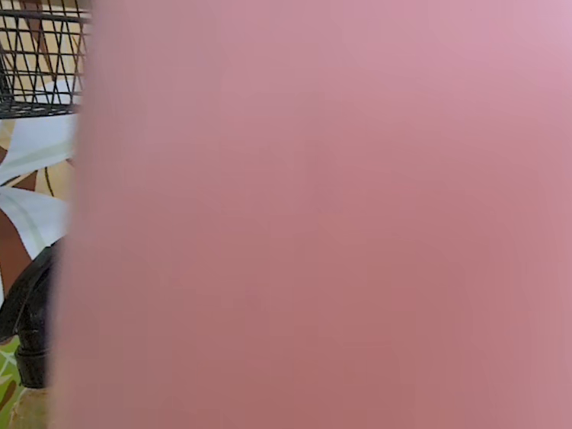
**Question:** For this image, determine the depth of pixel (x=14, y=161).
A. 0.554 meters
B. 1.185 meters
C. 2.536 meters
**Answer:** A.

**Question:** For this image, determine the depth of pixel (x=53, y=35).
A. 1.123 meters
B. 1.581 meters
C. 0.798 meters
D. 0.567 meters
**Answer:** D.

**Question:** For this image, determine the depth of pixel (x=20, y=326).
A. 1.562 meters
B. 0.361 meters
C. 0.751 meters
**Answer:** B.

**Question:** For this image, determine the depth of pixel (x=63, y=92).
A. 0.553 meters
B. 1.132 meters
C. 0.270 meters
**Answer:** A.

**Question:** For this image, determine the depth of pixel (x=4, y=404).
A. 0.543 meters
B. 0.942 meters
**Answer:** A.

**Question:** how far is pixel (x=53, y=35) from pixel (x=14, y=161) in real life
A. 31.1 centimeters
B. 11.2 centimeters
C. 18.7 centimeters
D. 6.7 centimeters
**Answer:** B.

